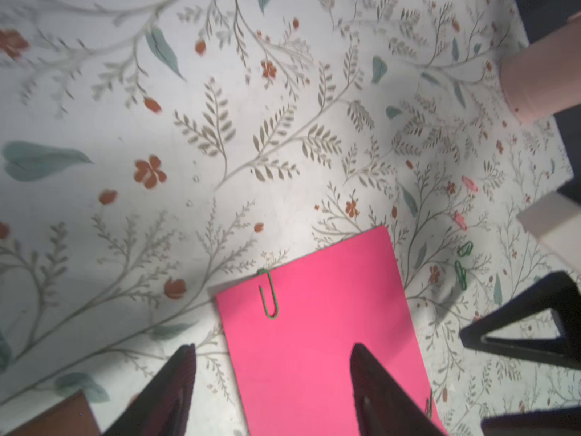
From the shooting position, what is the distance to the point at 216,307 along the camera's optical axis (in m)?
0.137

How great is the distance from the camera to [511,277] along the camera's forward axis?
0.989 feet

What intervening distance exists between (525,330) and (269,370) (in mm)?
322

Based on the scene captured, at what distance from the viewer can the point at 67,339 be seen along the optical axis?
0.336 feet

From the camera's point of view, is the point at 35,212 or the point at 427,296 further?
the point at 427,296

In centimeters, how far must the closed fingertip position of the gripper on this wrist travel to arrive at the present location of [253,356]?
5.5

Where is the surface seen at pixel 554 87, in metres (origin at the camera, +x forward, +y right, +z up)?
(0.326, 0.319, 0.149)

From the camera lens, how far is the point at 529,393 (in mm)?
287

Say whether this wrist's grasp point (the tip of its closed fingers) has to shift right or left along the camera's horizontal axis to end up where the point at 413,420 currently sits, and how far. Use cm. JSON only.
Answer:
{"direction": "right", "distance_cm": 3.8}

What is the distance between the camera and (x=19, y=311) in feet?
0.313

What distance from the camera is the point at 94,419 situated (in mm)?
103

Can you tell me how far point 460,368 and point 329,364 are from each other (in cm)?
14.8

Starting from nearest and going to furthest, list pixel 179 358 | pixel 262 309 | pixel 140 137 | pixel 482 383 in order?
pixel 179 358
pixel 140 137
pixel 262 309
pixel 482 383

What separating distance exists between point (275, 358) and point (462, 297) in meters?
0.203

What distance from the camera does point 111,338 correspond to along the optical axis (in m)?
0.110

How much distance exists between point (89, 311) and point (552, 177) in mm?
572

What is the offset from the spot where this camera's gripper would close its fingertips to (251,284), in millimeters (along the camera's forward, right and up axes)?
(52, -16, 13)

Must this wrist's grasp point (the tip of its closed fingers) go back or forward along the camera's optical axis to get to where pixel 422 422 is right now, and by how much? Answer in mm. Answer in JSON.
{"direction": "back", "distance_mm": 31}

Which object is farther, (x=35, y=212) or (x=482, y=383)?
(x=482, y=383)

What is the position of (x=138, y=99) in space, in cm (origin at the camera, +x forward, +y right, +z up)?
(13.0, -8.5, 6.2)

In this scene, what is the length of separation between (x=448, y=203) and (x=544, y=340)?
0.122 m

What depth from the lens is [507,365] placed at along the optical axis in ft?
0.898

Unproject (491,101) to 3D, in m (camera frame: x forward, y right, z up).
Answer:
(0.338, 0.256, 0.141)

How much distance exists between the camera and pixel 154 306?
0.397 ft

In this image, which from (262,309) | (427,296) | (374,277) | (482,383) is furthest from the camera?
(482,383)

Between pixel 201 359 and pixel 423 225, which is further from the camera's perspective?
pixel 423 225

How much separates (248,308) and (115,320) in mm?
68
